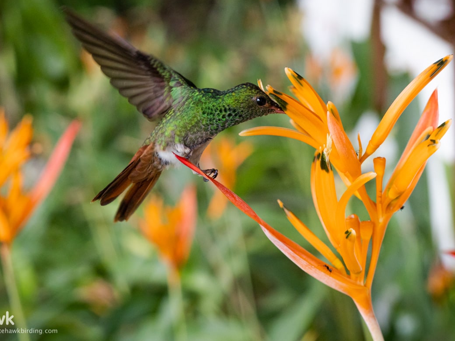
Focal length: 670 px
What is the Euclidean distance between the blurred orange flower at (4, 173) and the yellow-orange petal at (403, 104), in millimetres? I'd say 186 millimetres.
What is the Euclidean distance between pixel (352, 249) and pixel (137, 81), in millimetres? I'd say 112 millimetres.
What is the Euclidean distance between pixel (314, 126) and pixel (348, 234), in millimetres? I'd say 32 millimetres.
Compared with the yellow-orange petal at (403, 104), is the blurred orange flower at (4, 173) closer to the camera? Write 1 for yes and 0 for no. 0
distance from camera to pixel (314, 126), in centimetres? Around 18.8 centimetres.
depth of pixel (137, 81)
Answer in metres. The camera is 0.261 metres from pixel (137, 81).
